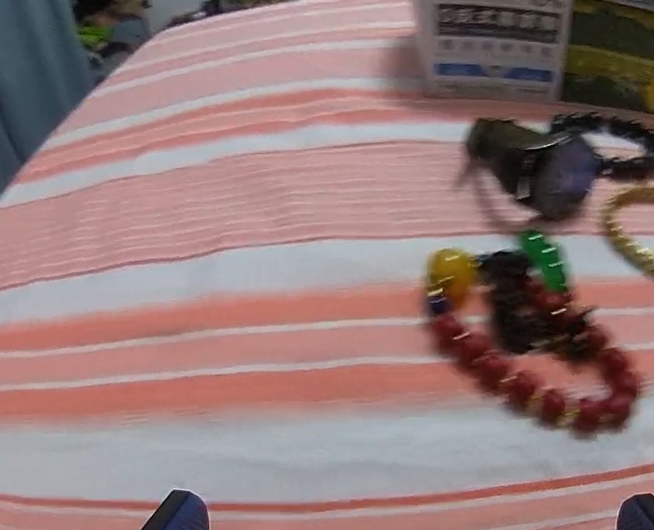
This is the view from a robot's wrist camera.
Between pixel (499, 173) and pixel (22, 444), the one lying at greater depth is pixel (499, 173).
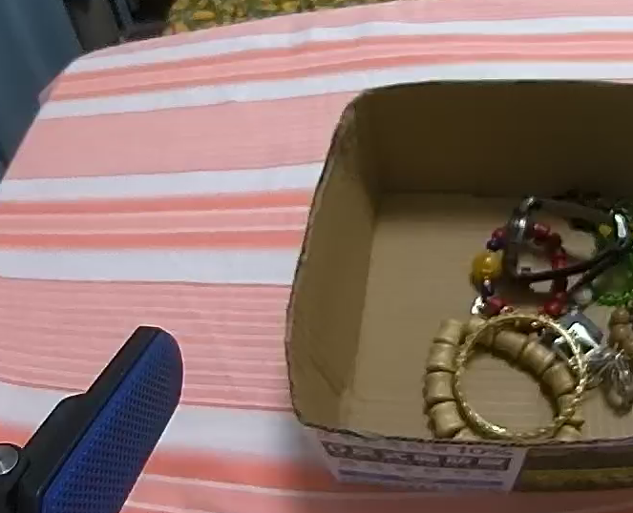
Between pixel (279, 9) and pixel (89, 125), the one lying at greater depth is pixel (279, 9).
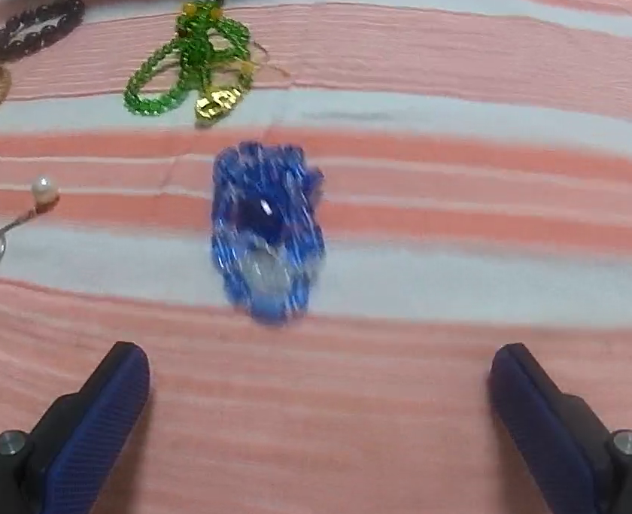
Between pixel (241, 512) and pixel (325, 111), the one lying at greater depth is pixel (325, 111).
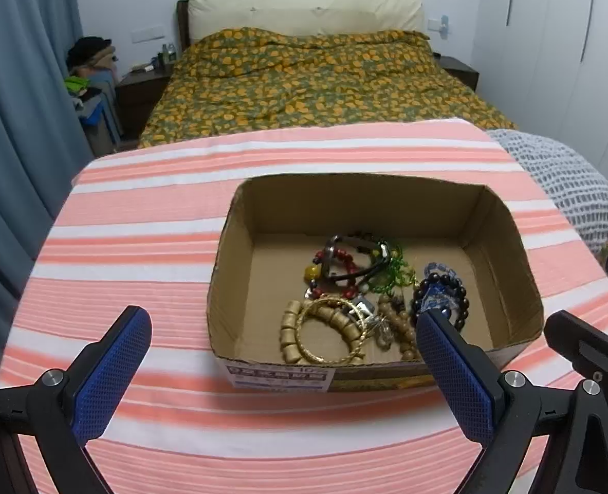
Between pixel (131, 63) and pixel (424, 201), the one lying at greater depth is pixel (131, 63).
